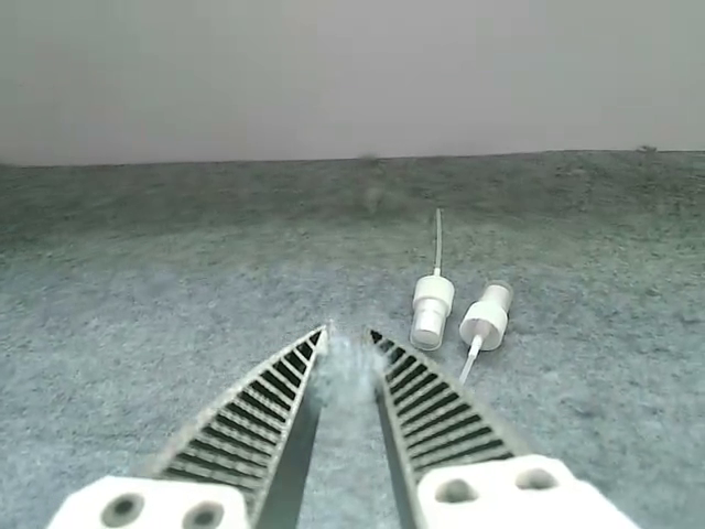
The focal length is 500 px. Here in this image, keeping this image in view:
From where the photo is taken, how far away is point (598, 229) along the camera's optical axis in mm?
355

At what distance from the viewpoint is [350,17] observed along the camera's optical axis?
1.280 ft

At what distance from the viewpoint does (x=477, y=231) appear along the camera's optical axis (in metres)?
0.362

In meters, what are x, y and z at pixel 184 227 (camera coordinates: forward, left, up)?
(0.390, 0.132, 0.029)

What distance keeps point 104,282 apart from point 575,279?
0.313 meters

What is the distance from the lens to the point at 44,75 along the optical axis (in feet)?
1.440

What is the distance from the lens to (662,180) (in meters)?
0.398

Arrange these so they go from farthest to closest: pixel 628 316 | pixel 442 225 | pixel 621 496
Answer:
1. pixel 442 225
2. pixel 628 316
3. pixel 621 496

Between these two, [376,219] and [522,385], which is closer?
[522,385]

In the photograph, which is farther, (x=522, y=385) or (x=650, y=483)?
(x=522, y=385)

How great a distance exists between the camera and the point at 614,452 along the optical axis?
0.223 metres

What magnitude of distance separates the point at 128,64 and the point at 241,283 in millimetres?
238

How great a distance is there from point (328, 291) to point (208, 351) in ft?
0.270

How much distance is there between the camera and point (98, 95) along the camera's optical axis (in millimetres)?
447

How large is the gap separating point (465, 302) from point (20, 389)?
258mm

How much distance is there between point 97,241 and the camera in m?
0.381

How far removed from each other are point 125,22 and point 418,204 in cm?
28.1

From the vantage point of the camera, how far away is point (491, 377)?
0.261 meters

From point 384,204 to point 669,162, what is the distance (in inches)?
9.55

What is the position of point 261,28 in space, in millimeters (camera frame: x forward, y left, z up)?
(400, 73, 189)

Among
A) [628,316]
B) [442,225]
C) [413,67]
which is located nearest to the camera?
[628,316]

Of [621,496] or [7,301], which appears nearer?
[621,496]

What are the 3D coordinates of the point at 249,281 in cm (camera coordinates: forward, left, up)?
(33.4, 6.9, -1.2)
